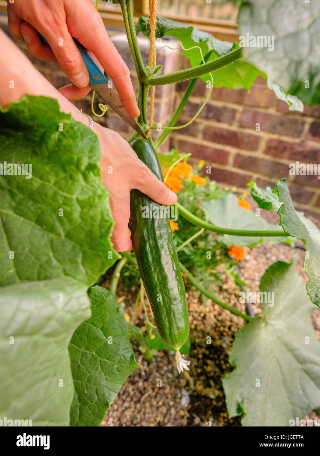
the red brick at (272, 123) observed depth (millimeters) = 922
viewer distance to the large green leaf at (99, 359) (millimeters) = 410
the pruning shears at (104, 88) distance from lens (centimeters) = 40.2
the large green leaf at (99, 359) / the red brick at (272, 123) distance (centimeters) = 77.2
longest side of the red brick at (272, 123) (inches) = 6.6
